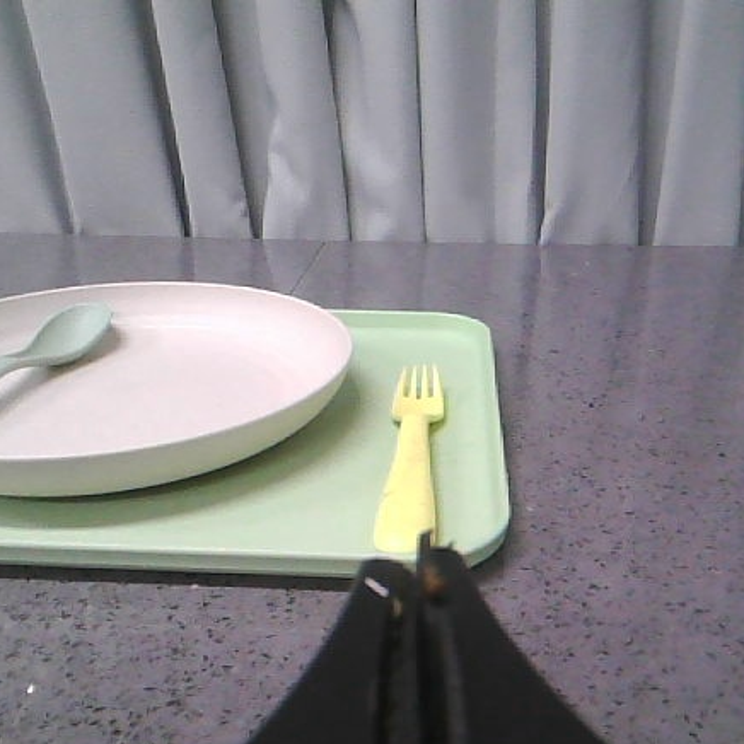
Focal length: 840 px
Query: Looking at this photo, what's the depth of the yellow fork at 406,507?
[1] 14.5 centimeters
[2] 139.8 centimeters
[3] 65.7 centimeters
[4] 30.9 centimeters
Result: 4
